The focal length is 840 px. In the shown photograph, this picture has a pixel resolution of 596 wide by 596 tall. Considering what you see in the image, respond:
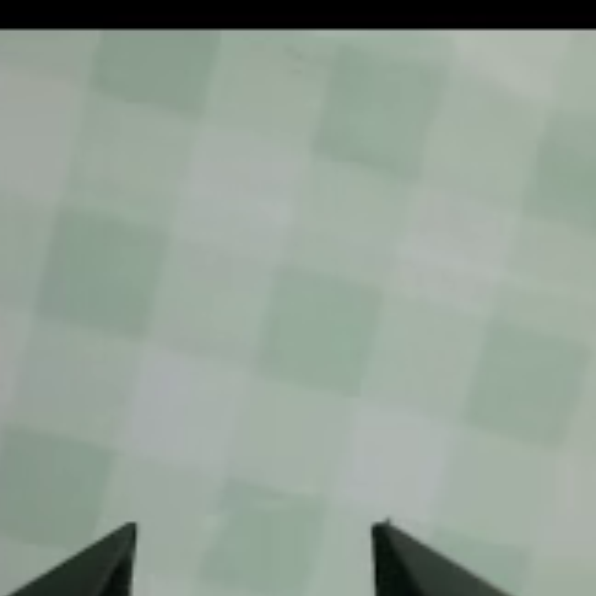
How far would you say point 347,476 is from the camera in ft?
1.050

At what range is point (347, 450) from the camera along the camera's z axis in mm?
321

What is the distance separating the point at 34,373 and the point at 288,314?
0.097 metres

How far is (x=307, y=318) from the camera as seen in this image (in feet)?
1.051

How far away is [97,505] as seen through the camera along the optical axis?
0.307m

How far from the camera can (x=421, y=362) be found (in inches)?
12.82

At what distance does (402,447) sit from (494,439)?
0.036 meters

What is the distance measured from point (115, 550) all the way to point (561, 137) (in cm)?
24.1

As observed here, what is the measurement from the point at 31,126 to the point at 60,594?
20.6 centimetres

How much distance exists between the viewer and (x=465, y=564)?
32.4 cm

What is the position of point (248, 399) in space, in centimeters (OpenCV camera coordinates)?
(-1.9, 3.8, 31.7)

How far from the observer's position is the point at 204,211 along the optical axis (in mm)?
315

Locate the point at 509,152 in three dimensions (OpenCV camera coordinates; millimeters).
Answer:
(79, -54, 331)

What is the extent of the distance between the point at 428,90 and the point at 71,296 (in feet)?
0.501

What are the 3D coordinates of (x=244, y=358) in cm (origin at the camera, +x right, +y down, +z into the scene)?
(-2.0, 2.3, 31.7)

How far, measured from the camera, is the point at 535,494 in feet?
1.082

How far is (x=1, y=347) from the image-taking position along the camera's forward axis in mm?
304

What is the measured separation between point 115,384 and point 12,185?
0.081 metres
